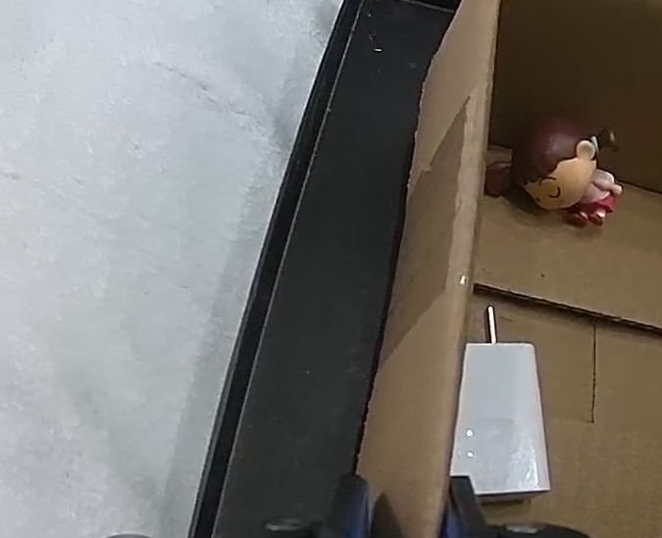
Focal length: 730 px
Input: Range to the surface at column 26, row 460?
[A] 0.208 metres
[B] 0.143 metres
Output: A
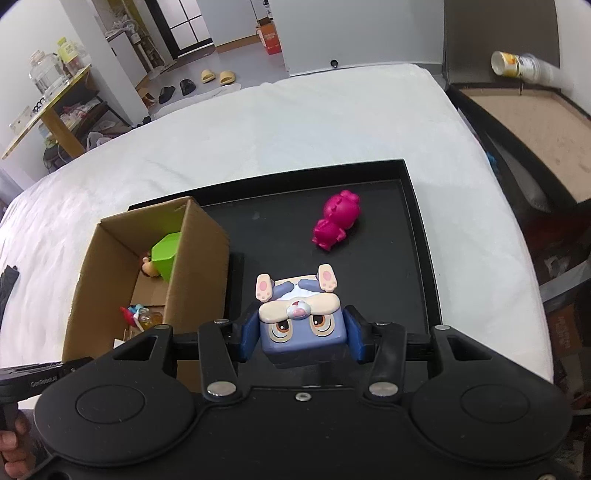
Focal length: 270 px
Input: Range to the surface at column 455, row 201?
[A] 0.166 metres
[B] 0.097 metres
[C] 0.284 metres
Output: C
